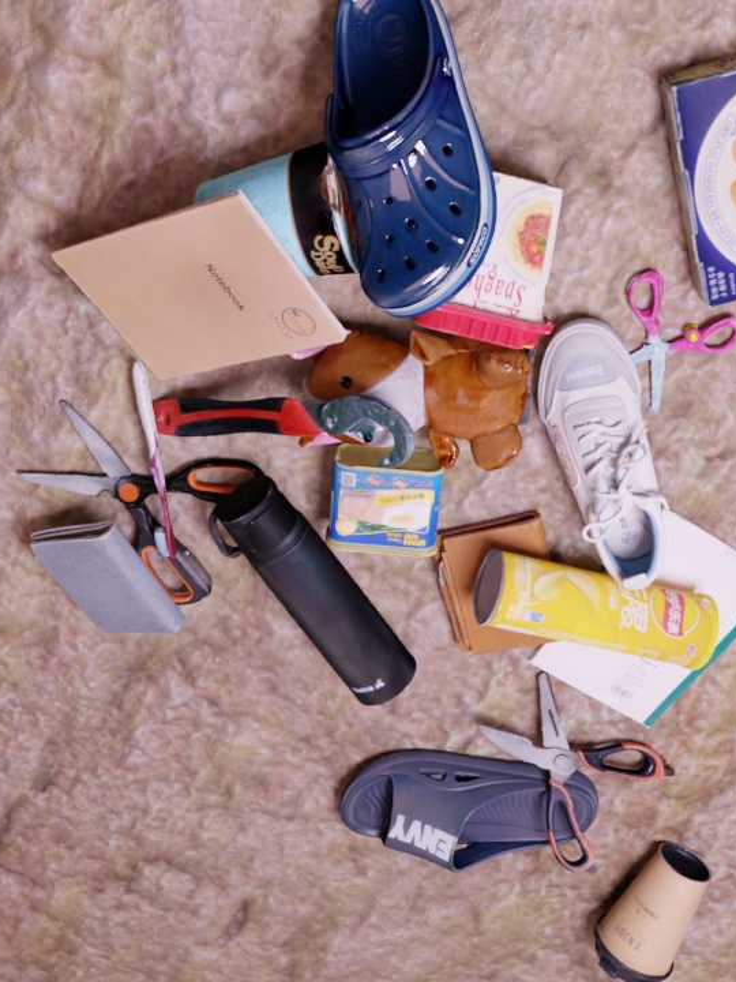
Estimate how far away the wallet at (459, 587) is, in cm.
116.6
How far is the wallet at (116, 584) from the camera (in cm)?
114.8
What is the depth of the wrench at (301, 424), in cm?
102.6
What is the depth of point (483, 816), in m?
1.231
